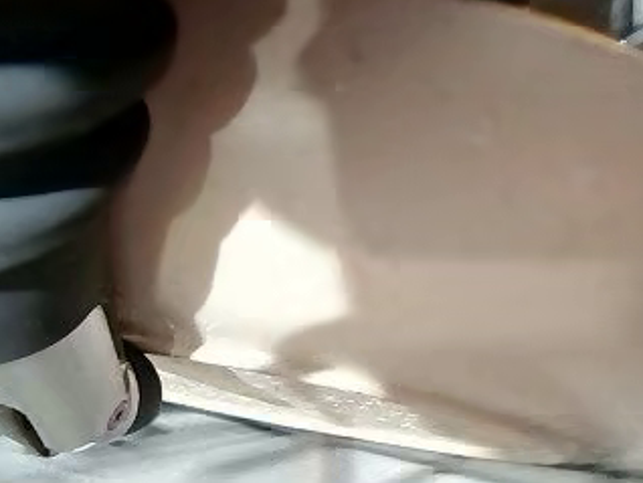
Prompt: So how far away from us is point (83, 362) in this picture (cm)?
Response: It's about 9.9 centimeters away.

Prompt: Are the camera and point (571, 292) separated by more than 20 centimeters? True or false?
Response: false

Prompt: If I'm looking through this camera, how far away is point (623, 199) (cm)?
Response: Around 10.6 centimeters.

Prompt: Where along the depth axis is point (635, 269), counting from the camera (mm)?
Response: The camera is 116 millimeters from point (635, 269).

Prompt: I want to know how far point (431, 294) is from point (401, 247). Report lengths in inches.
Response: That's roughly 0.4 inches.

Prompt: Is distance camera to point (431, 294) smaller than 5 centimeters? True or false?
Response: false

